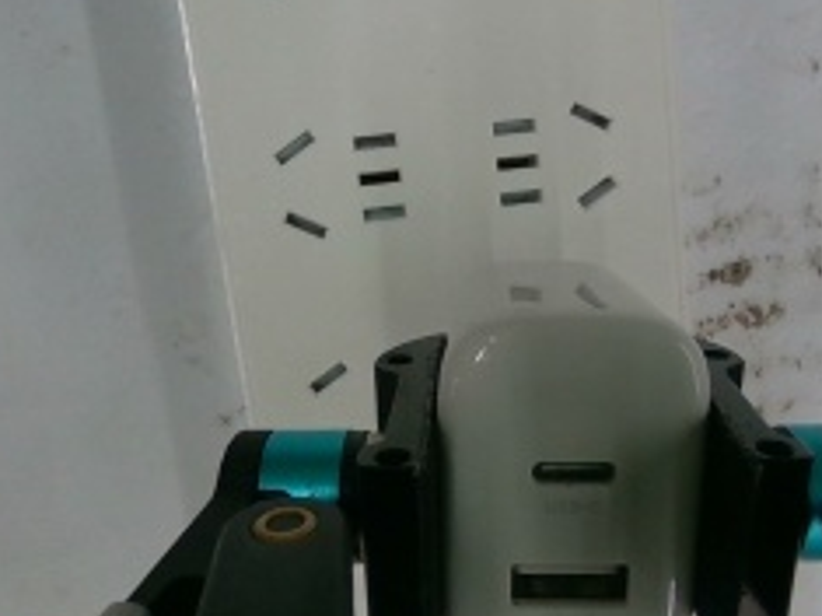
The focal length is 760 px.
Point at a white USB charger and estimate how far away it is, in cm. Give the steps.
Position in the image: (575, 519)
Opposite edges: (449, 518), (694, 518)
Size in pixels = 694 - 449 = 245 px
Physical size ≈ 2.8 cm
Depth = focal length · physical size / size in pixels = 760 · 2.8 / 245 = 8.7 cm
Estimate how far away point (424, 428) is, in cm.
8.3
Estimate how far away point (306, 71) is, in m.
0.133
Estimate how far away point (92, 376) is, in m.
0.166
